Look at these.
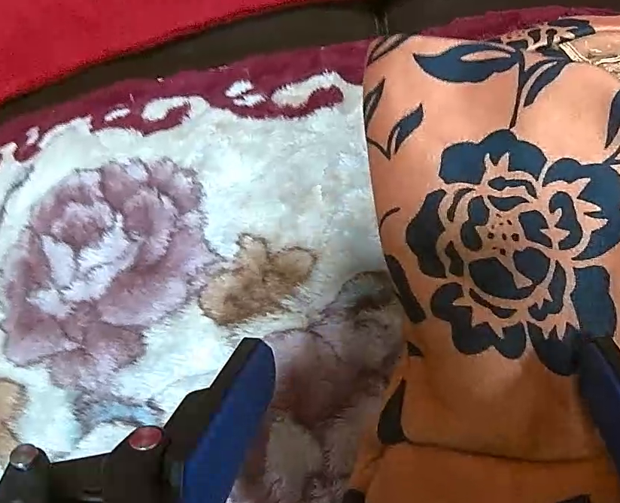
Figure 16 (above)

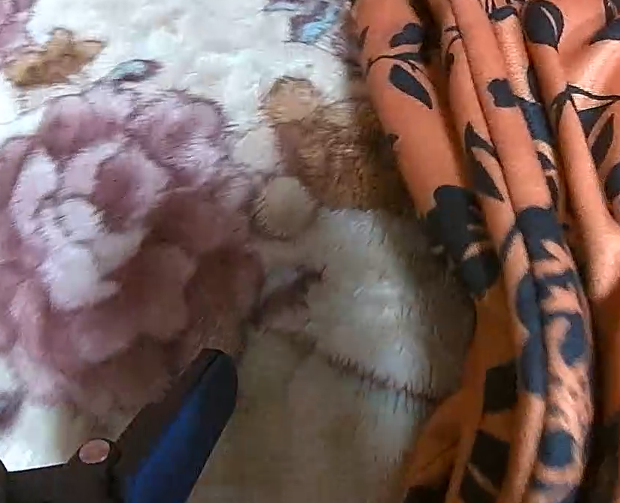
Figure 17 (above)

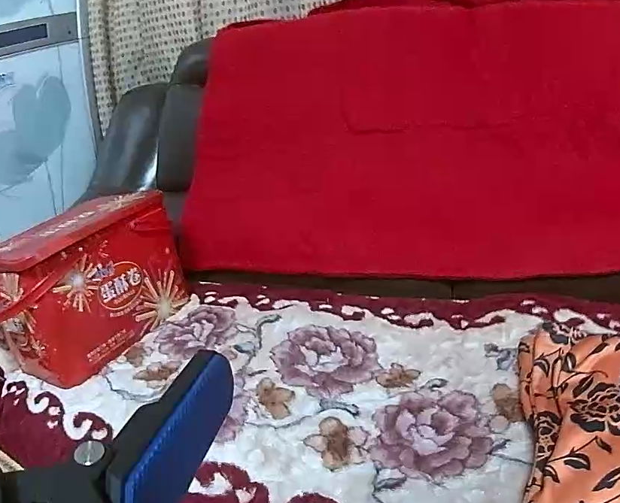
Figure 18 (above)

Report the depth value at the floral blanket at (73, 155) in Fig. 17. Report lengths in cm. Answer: 16.1 cm
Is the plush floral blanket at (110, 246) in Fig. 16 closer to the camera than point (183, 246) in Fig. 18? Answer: yes
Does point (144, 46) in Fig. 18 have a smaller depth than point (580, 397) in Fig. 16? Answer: no
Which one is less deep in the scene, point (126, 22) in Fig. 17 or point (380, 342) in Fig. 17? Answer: point (380, 342) in Fig. 17
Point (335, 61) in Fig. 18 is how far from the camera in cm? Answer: 83.3 cm
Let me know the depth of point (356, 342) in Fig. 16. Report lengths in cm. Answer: 16.5 cm
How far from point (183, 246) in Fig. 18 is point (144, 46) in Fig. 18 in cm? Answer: 71.6 cm
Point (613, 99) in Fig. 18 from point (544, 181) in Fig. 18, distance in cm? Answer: 19.0 cm
